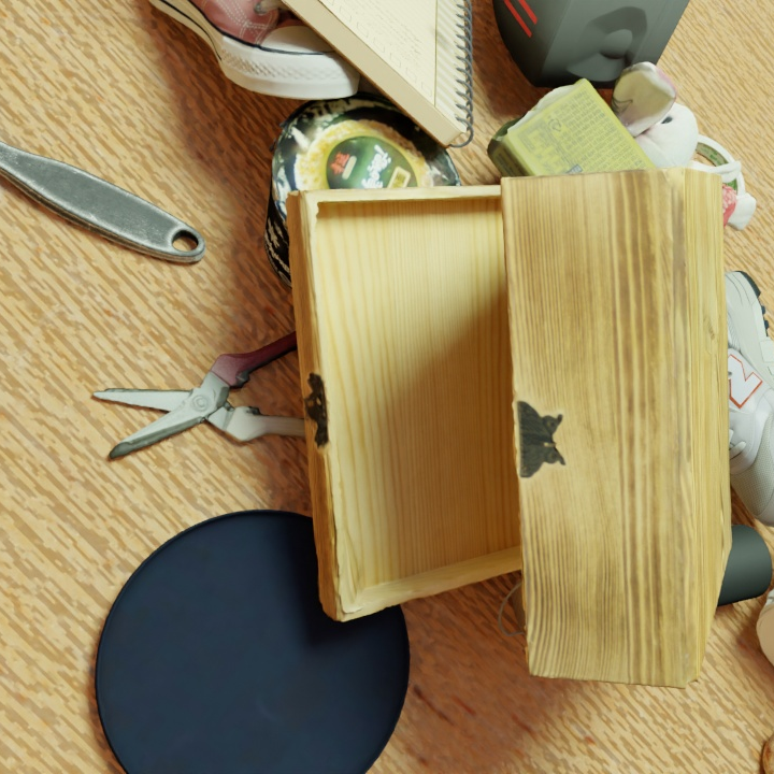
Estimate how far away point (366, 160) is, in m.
0.664
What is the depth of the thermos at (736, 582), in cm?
75.9
